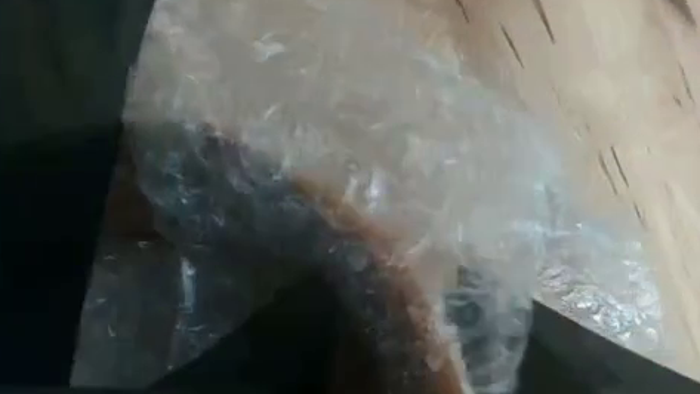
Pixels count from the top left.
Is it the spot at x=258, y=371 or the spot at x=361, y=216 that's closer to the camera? The spot at x=258, y=371.
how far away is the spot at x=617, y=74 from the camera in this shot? 151 mm.
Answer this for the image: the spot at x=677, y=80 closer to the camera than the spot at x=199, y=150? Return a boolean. False
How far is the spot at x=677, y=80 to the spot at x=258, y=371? 159 mm.
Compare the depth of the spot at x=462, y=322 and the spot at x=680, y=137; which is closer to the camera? The spot at x=462, y=322.
